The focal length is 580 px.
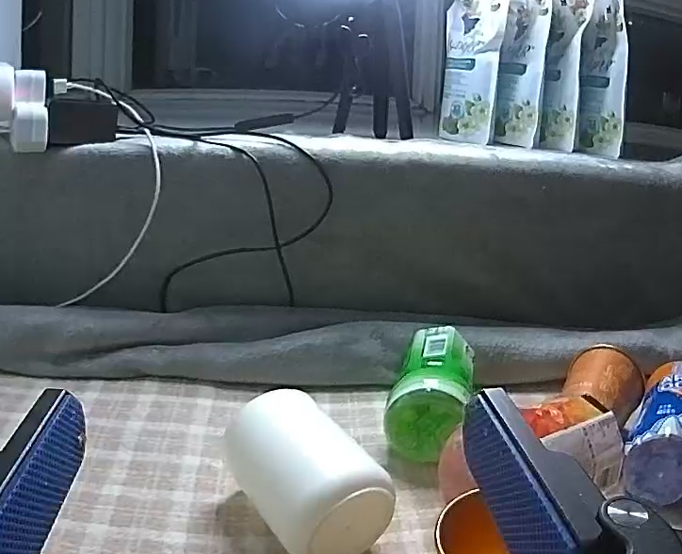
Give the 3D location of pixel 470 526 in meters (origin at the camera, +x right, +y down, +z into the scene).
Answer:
(0.064, 0.118, 0.254)

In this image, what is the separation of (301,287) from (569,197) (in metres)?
0.271

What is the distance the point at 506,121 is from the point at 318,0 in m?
0.698

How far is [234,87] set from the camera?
1.237 meters

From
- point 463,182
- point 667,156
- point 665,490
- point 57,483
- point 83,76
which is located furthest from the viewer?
point 667,156

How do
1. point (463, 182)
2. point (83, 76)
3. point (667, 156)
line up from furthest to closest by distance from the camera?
point (667, 156), point (83, 76), point (463, 182)

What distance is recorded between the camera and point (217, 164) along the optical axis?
1.587 ft

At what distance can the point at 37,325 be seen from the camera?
46.1 cm

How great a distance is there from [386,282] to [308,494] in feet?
0.906

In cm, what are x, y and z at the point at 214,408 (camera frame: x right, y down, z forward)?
(-10.2, 10.9, 46.0)

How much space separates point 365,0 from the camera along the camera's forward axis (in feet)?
1.826

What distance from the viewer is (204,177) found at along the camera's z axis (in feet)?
1.595

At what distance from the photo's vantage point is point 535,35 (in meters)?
0.645

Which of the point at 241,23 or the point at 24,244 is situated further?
the point at 241,23

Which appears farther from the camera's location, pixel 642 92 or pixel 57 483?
pixel 642 92

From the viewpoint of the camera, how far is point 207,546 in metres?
0.317

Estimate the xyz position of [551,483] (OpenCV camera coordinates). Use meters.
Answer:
(0.035, 0.034, 0.086)

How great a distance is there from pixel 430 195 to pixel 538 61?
28.6 cm

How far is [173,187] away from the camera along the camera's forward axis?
0.486 meters

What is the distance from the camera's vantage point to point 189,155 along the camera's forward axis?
48.1 centimetres

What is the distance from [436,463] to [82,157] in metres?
0.390

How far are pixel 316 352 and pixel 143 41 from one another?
995 mm

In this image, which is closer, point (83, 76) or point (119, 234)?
point (119, 234)
